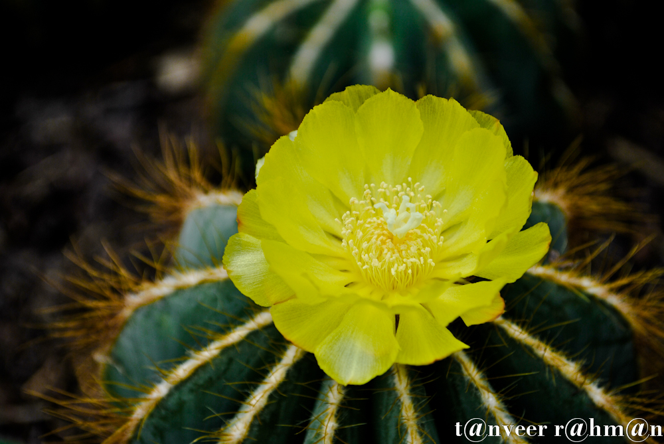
Check whether the yellow bloom on cactus measures more than 9 centimetres from side to side.
1. No
2. Yes
1

I'm about to grab the flower center. How wide is it?
1. 4 centimetres
2. 2 centimetres
2

width of the yellow petal at (472, 193) (cm)? A rough figure will do.
1 centimetre

what is distance of the yellow petal at (472, 193) to the camera
1. 7 centimetres
2. 14 centimetres
3. 64 centimetres
4. 30 centimetres
2

Checking: how far is the flower center from my camera right now?
1. 38 centimetres
2. 61 centimetres
3. 24 centimetres
4. 15 centimetres
4

